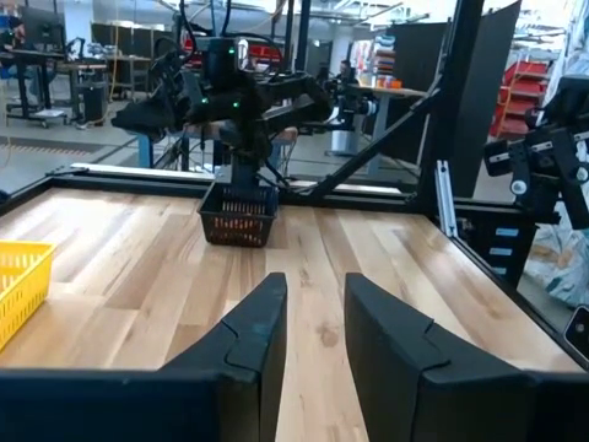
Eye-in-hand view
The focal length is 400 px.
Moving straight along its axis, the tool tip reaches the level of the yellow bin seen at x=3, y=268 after 27 centimeters.
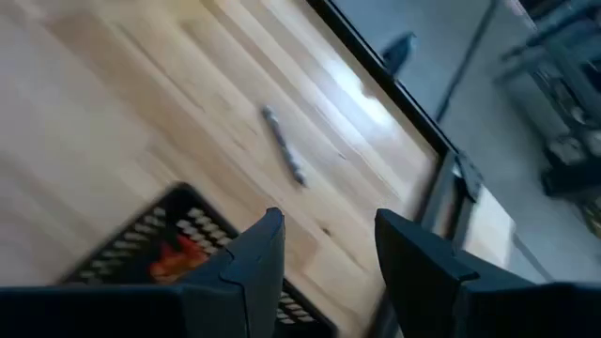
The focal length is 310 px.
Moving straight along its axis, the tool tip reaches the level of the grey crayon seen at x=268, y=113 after 22 centimeters.
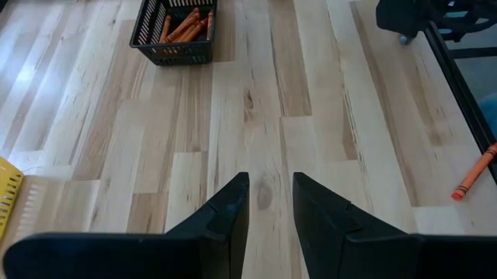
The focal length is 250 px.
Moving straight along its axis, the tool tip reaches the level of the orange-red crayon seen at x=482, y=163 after 15 centimeters.
